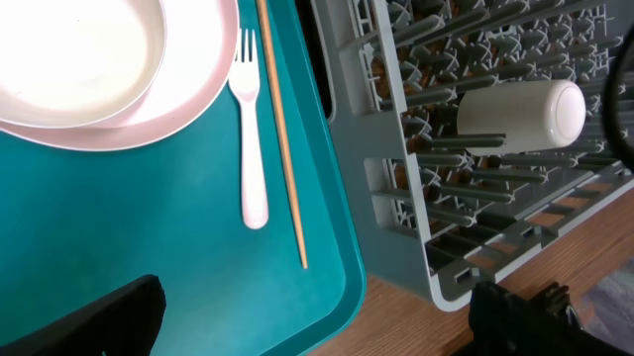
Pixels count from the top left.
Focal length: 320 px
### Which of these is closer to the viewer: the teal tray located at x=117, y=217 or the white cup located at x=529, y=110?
The teal tray.

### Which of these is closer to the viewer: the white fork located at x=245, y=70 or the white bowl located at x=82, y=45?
The white bowl.

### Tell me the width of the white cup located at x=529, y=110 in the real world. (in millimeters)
63 mm.

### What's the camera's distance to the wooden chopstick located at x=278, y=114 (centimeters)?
27.4 cm.

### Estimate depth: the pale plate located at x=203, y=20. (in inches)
9.5 in.

